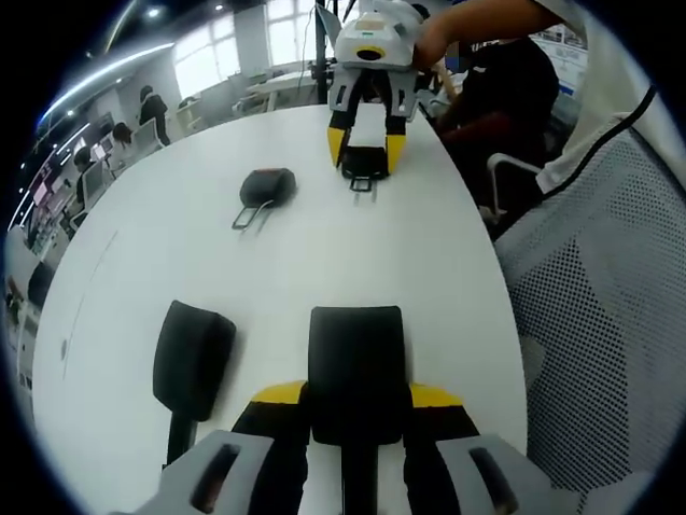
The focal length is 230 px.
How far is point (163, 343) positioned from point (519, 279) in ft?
0.92

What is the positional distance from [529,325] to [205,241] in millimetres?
312

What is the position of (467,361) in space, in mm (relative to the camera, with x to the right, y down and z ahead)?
(79, 65, 119)

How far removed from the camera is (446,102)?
127.3cm

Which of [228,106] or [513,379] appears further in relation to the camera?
[228,106]

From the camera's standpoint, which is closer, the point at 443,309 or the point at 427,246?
the point at 443,309

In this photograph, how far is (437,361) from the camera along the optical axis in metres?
0.12

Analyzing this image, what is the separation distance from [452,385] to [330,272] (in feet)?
0.38

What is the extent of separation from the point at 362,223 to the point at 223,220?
0.15 metres

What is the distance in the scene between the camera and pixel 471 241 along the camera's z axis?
0.18 m

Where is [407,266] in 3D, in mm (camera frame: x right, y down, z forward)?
(49, 7, 168)

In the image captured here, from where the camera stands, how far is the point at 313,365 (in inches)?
3.83

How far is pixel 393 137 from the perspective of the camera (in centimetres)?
22.4

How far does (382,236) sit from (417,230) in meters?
0.03

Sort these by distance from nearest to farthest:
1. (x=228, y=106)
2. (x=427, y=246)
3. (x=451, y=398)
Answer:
(x=451, y=398), (x=427, y=246), (x=228, y=106)

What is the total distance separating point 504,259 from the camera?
0.17 metres

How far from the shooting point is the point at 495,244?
0.18 meters

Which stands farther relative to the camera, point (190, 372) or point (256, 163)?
point (256, 163)

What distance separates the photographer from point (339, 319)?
0.11 metres

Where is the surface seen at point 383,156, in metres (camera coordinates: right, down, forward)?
(0.045, -0.116, 0.241)

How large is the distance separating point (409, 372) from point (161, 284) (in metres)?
0.23

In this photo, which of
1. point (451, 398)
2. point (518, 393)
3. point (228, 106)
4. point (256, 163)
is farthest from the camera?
point (228, 106)

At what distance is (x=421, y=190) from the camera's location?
22.9cm
